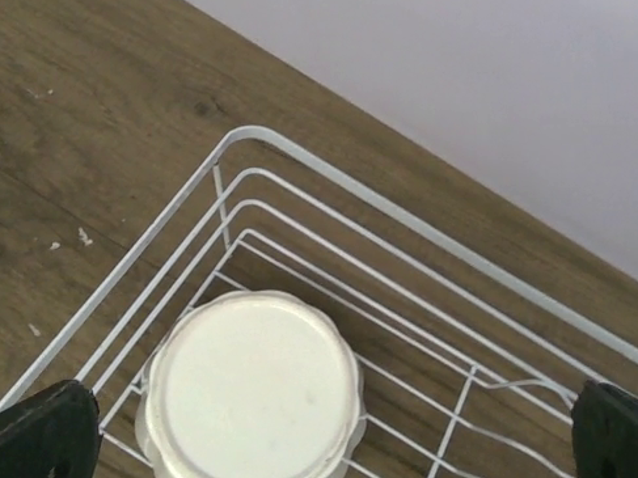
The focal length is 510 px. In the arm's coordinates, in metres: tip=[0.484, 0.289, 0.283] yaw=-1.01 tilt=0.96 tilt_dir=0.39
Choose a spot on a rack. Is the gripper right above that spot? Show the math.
Rack: pixel (267, 216)
Where the gripper would land: (248, 473)
Gap right in the picture ≈ 0.005 m
Gap up in the picture ≈ 0.187 m
Picture right, in the arm's axes = (cos(yaw), sin(yaw)) = (cos(-1.01), sin(-1.01)) = (0.532, -0.847)
Picture up, in the arm's axes = (-sin(yaw), cos(yaw)) = (0.847, 0.532)
Move = gap right · picture right + gap up · picture up = 0.005 · (0.532, -0.847) + 0.187 · (0.847, 0.532) = (0.161, 0.095) m
Goal = tip + move = (0.484, 0.289) + (0.161, 0.095) = (0.645, 0.384) m
Length of the move = √(0.161² + 0.095²) = 0.187 m
Lined up (within 0.02 m)? 0.187 ≥ 0.02, so no
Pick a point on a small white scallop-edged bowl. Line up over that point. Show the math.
Small white scallop-edged bowl: pixel (249, 419)
Where the gripper would land: (248, 473)
Gap right in the picture ≈ -0.002 m
Gap up in the picture ≈ 0.027 m
Picture right, in the arm's axes = (cos(yaw), sin(yaw)) = (cos(-1.01), sin(-1.01)) = (0.532, -0.847)
Picture up, in the arm's axes = (-sin(yaw), cos(yaw)) = (0.847, 0.532)
Move = gap right · picture right + gap up · picture up = -0.002 · (0.532, -0.847) + 0.027 · (0.847, 0.532) = (0.022, 0.016) m
Goal = tip + move = (0.484, 0.289) + (0.022, 0.016) = (0.506, 0.305) m
Length of the move = √(0.022² + 0.016²) = 0.027 m
Lined up to begin with (within 0.02 m)? 0.027 ≥ 0.02, so no
